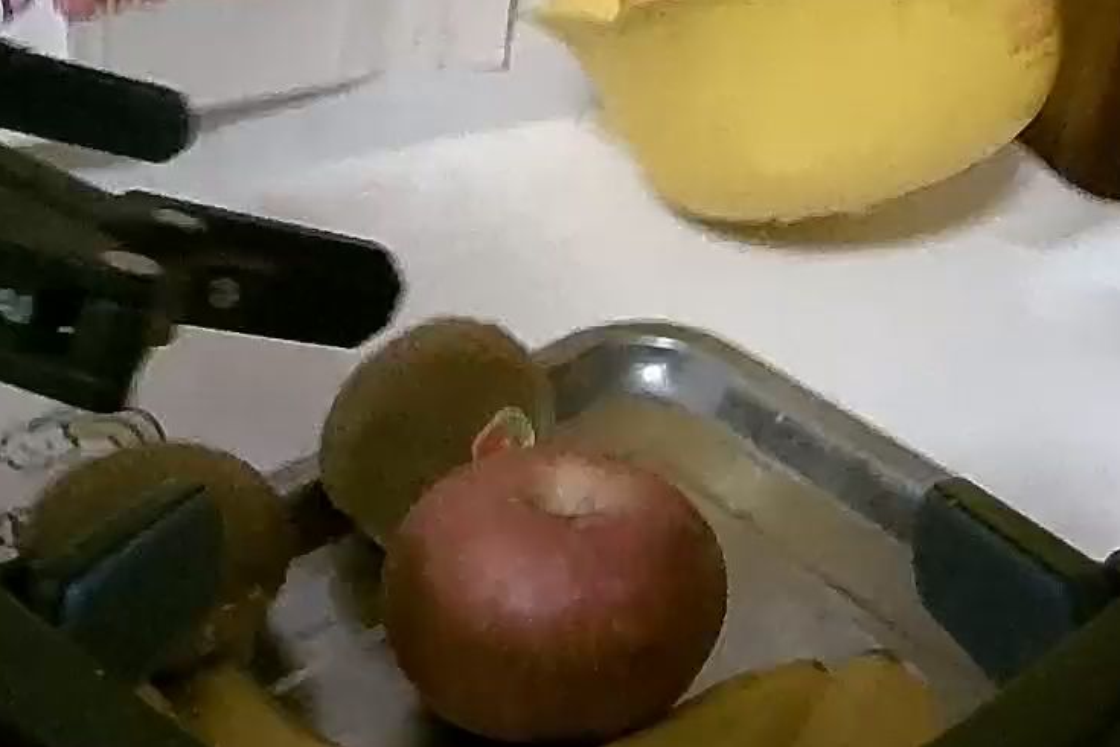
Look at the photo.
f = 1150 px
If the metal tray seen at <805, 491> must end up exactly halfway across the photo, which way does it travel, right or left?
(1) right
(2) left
(2) left
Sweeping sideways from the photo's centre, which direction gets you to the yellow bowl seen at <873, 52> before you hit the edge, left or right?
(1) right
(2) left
(1) right
